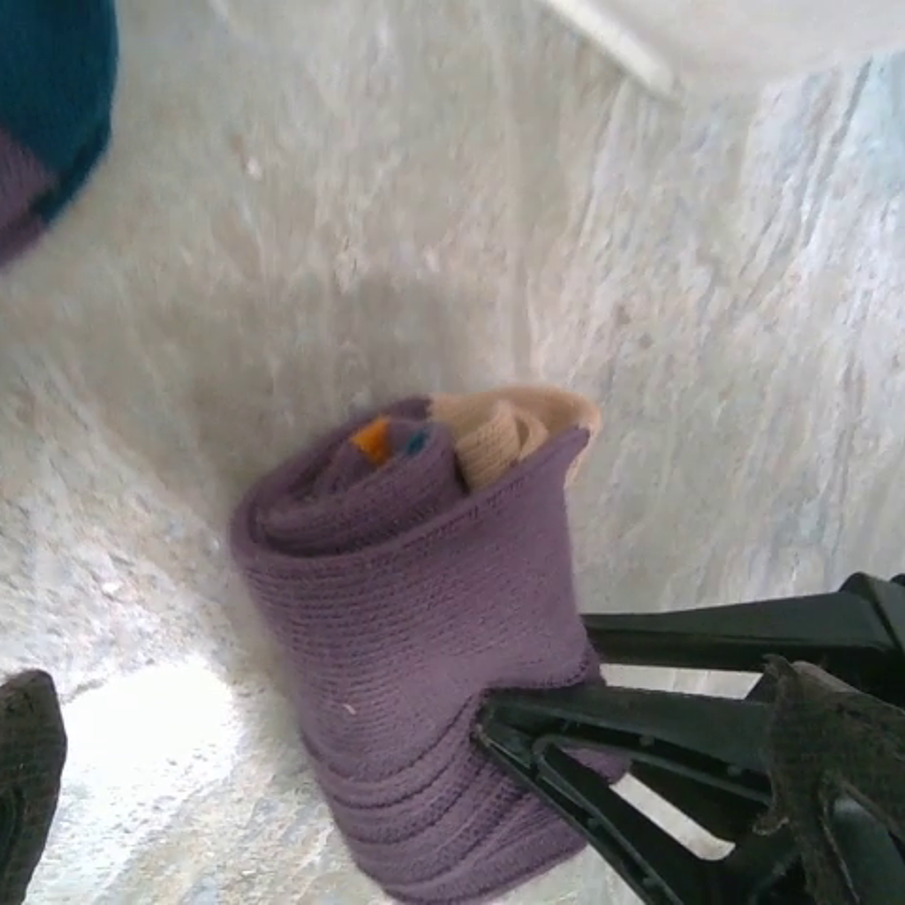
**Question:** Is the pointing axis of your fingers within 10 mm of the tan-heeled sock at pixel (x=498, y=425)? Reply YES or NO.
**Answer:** NO

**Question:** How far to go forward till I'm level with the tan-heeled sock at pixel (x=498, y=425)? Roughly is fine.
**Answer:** It's 2 in.

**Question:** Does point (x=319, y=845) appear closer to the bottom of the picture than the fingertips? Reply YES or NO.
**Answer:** YES.

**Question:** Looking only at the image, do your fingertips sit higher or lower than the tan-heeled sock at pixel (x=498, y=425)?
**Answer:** In the image, the fingertips appear lower than the tan-heeled sock at pixel (x=498, y=425).

